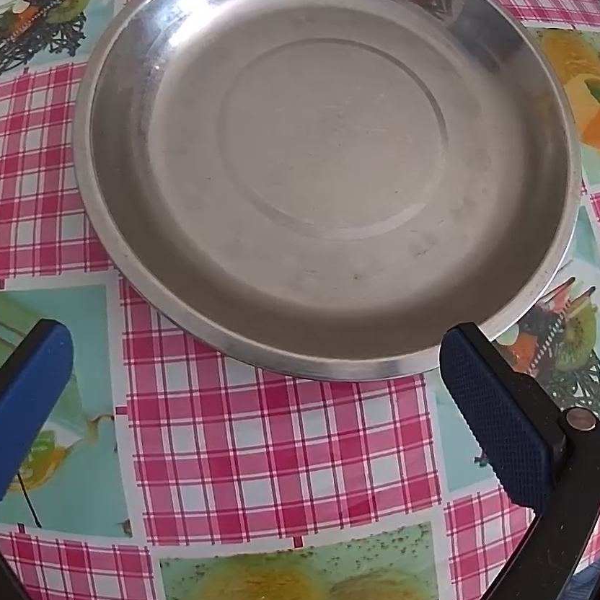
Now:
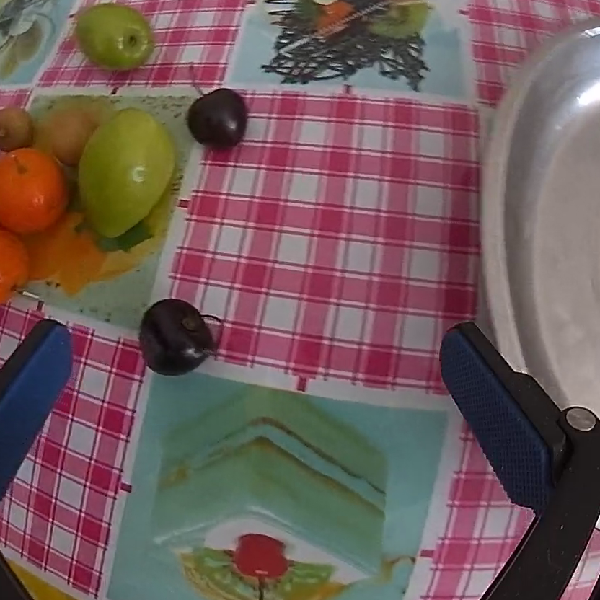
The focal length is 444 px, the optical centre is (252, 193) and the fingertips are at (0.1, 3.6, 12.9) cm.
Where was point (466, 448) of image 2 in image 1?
[127, 312]
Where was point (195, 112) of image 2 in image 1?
out of view
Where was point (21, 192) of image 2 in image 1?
out of view
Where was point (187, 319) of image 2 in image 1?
out of view
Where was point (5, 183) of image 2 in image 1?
out of view
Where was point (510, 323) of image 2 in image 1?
[104, 212]
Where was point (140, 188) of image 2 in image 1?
out of view
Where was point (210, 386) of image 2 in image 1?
out of view
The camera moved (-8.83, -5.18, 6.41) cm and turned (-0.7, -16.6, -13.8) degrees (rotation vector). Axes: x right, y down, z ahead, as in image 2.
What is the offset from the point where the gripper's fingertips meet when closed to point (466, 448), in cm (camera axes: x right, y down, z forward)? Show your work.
In image 1: (127, 312)
Lens distortion: too large to triangulate
Depth by eye: about 12.8 cm
Right of the camera: about 7.7 cm
Down from the camera: about 9.3 cm
From the fingertips = (right, down, depth) - fingertips = (7.7, 9.3, 12.8) - (0.1, 3.6, 12.9) = (7.6, 5.7, -0.1) cm
Would closing now pinch that exact spot? no
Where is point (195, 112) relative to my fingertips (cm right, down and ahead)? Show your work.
In image 1: out of view, so can't triangulate
Depth by eye: about 19.2 cm
Right of the camera = (x - centre x) * depth / focal length = (195 - 252) * 19.2 / 444 = -2.5 cm
Down from the camera = (y - centre y) * depth / focal length = (112 - 193) * 19.2 / 444 = -3.5 cm
From the fingertips = (right, down, depth) - fingertips = (-2.5, -3.5, 19.2) - (0.1, 3.6, 12.9) = (-2.6, -7.1, 6.3) cm
Would closing now pinch that exact spot? no
